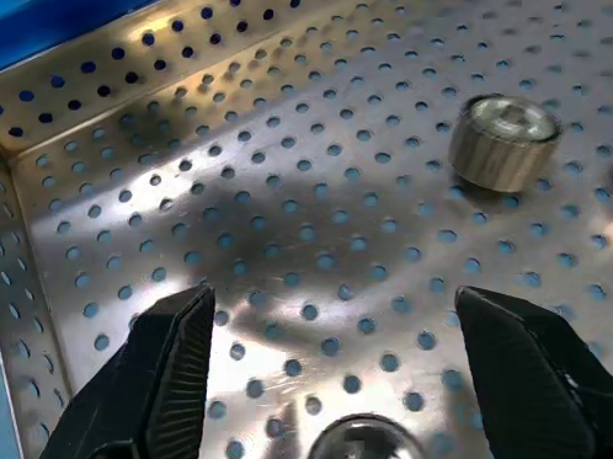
distance the spot at (49, 192) to the spot at (185, 177) (inches) ... 2.4
range to the spot at (99, 137) (inches) ... 8.8
less depth (the spot at (185, 177) vs the spot at (495, 267)) ... spot at (495, 267)
less depth (the spot at (251, 17) vs the spot at (3, 54)) ... spot at (3, 54)
3D distance between the spot at (251, 17) and the spot at (3, 54) (inches) ... 4.4
depth at the spot at (117, 124) (inches) ... 8.9
the spot at (49, 192) camera depth (inches) ... 8.2
